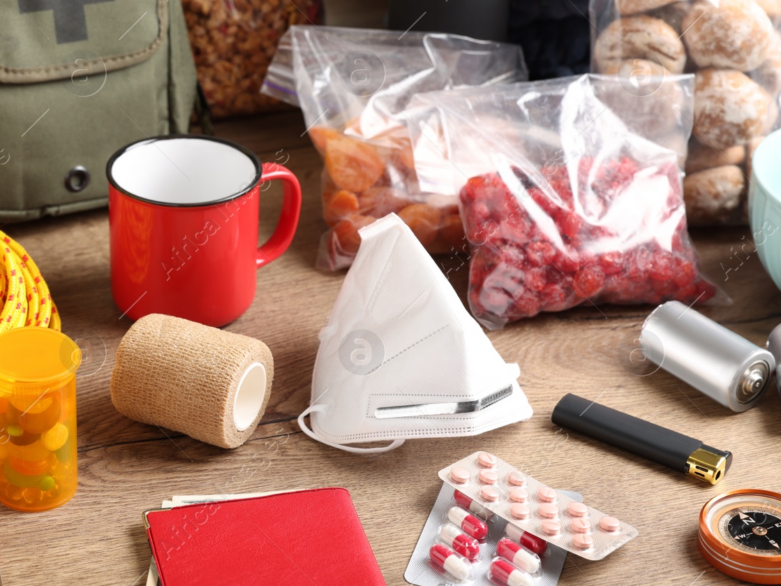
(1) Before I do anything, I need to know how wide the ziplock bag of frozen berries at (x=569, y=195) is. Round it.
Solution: 17 cm
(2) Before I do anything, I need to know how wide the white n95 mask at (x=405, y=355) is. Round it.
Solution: 10 cm
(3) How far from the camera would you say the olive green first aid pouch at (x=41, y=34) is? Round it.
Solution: 90 cm
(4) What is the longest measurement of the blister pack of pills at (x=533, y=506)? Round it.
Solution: 9 cm
